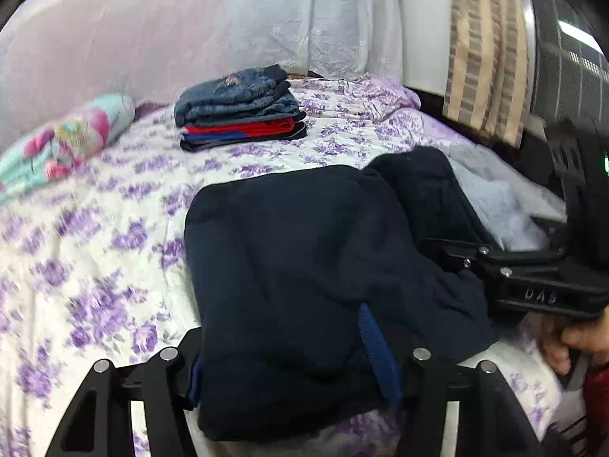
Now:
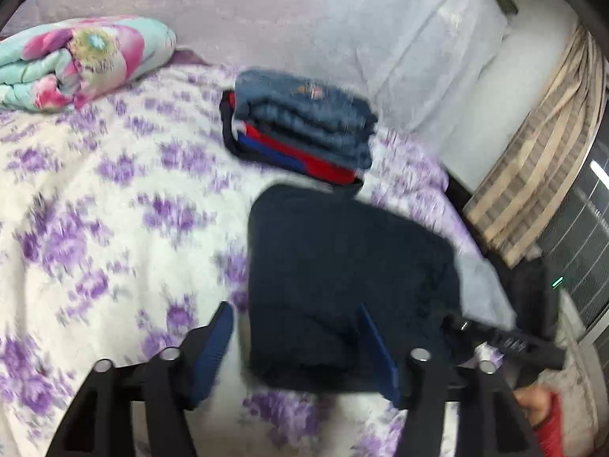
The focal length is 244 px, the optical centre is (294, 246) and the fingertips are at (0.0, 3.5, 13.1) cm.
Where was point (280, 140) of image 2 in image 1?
[216, 125]
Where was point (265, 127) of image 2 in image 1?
[200, 122]
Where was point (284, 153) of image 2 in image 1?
[222, 132]
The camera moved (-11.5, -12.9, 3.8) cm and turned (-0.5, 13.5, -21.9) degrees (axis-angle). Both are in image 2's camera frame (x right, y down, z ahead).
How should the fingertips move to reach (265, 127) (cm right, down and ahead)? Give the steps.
In image 1: (200, 122)
Lens distortion: too large to triangulate
Depth ≈ 28.7 cm
Right of the camera ≈ -3.7 cm
Down from the camera ≈ -15.4 cm
From the fingertips = (right, down, depth) - fingertips = (-3.7, -15.4, 28.7) - (0.0, 3.5, 13.1) = (-3.7, -18.9, 15.6) cm
If I closed now, would that point be between the fingertips? no
